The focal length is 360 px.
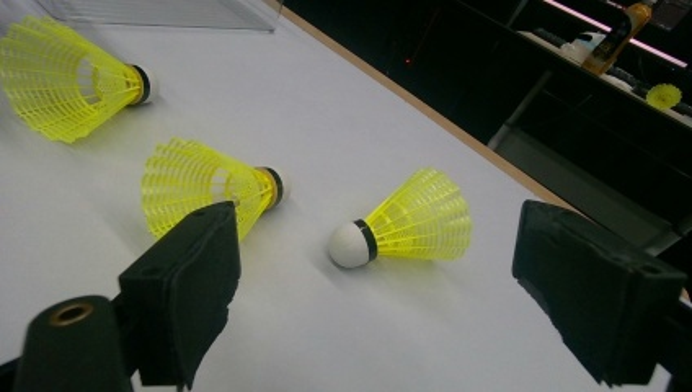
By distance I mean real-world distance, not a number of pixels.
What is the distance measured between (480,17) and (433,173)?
103.3cm

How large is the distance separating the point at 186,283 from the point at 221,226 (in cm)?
1.9

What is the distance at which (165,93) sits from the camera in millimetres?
280

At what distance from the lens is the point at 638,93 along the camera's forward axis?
109.4 cm

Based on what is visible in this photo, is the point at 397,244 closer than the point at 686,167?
Yes

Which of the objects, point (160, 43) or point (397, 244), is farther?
point (160, 43)

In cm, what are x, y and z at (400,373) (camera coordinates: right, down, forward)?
(2.8, 9.0, 17.9)

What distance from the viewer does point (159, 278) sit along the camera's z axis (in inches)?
2.31

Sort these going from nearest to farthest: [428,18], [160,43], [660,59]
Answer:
[160,43]
[660,59]
[428,18]

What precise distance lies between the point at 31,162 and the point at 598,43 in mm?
1367

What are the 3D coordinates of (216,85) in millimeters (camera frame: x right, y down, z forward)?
(-116, -99, 318)

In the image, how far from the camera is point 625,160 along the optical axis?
1429 mm

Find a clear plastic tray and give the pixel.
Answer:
(162, 13)

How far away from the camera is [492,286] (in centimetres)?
25.8

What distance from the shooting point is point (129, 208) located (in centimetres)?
18.9

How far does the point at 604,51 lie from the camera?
3.337 feet

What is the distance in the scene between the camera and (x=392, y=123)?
1.335 feet

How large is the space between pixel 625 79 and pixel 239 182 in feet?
4.750
